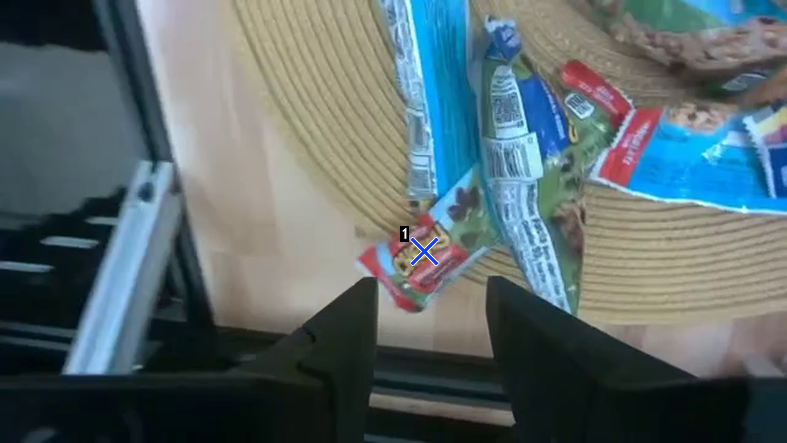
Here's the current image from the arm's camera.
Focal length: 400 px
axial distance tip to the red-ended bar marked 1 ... 7.1 cm
